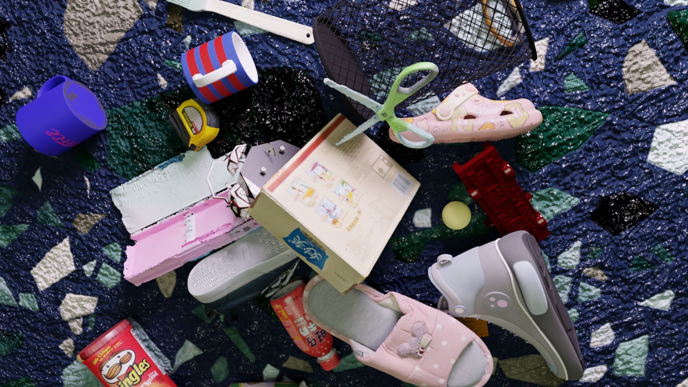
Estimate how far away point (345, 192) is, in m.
0.60
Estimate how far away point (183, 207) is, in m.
0.70
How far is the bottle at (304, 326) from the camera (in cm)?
74.0
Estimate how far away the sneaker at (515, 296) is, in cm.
68.7
